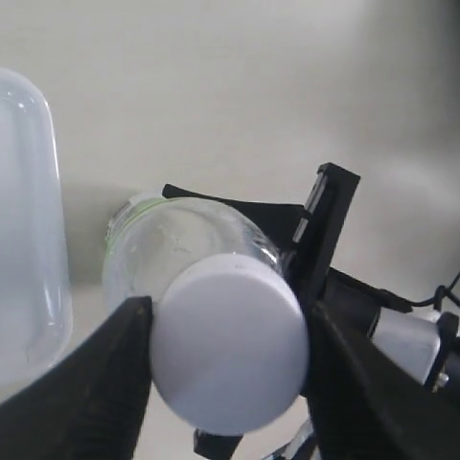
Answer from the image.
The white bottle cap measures 3.4 centimetres across.
